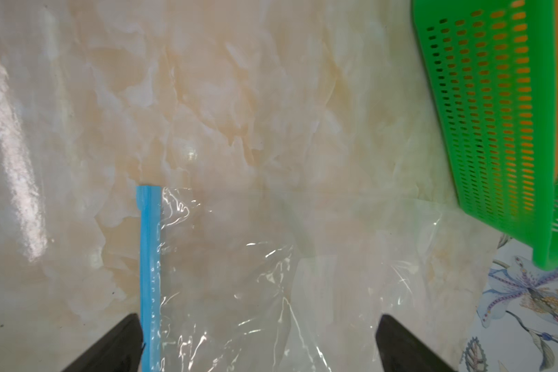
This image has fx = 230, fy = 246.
In this image, the green basket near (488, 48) sits on the gripper's right.
The fingertips would draw level with the green basket after a forward move of 13.9 centimetres.
Aligning the fingers with the green basket, as seen in the wrist camera, takes a vertical move of 10.4 centimetres up.
